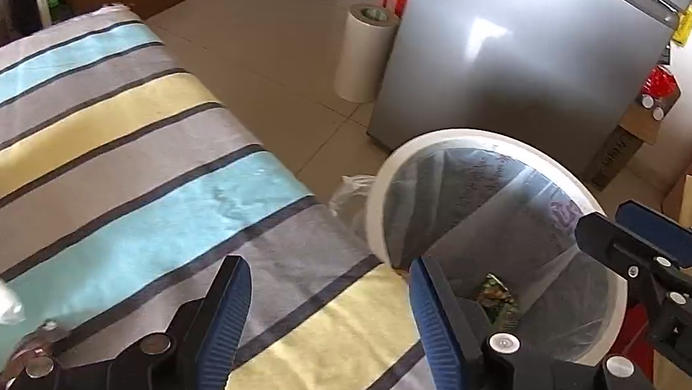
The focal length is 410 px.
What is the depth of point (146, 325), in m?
0.164
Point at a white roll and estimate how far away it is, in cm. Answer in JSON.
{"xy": [369, 25], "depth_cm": 94.7}
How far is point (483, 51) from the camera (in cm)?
70.1
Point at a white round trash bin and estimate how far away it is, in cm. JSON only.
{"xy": [479, 202], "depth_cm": 41.2}
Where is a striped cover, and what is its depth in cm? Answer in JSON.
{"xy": [118, 190], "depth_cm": 21.2}
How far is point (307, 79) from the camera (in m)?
1.172
